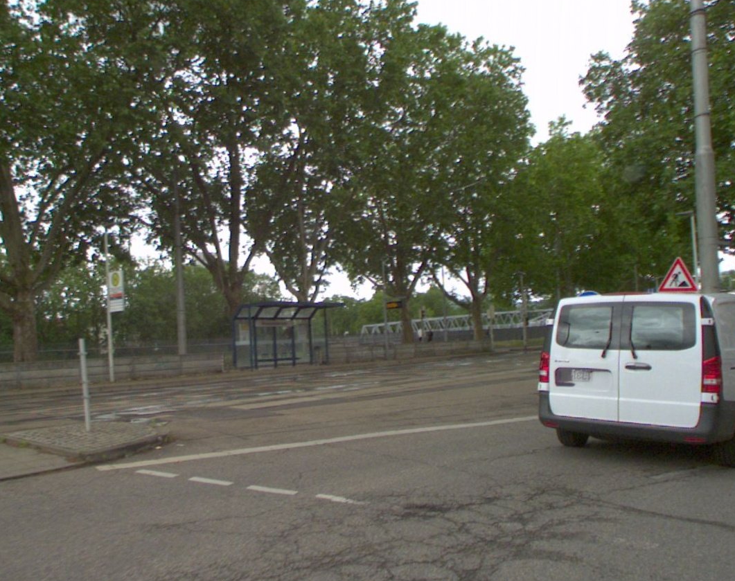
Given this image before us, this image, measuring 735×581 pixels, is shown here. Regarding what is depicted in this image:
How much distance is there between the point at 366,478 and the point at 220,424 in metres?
3.98

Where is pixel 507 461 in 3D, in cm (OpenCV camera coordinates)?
(145, 186, 768)

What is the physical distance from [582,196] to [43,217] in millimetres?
40602

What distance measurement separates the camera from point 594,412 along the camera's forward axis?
7807 millimetres

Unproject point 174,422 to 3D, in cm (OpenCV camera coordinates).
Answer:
(-304, 203, 1001)

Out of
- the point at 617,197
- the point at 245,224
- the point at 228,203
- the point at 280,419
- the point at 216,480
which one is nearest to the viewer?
the point at 216,480

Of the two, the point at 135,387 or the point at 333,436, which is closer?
the point at 333,436

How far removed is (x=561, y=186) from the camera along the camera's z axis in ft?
187

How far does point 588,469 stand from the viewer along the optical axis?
7412mm

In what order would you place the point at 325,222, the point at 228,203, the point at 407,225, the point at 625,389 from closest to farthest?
the point at 625,389
the point at 228,203
the point at 325,222
the point at 407,225

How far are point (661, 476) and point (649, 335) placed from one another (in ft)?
4.56

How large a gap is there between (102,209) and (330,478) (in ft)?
77.5

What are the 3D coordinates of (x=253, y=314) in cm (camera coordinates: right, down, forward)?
(-474, 95, 2680)

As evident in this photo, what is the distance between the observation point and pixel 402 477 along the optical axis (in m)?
6.64

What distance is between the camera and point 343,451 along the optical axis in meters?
7.86

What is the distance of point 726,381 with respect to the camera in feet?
24.7

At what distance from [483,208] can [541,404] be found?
40.9 m

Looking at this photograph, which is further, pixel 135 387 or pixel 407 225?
pixel 407 225

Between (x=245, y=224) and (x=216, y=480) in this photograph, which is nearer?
(x=216, y=480)

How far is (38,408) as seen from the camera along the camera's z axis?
39.5ft

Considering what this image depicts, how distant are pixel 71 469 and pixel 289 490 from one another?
2.51 metres

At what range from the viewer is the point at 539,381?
814cm

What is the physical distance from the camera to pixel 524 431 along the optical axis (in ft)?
32.2
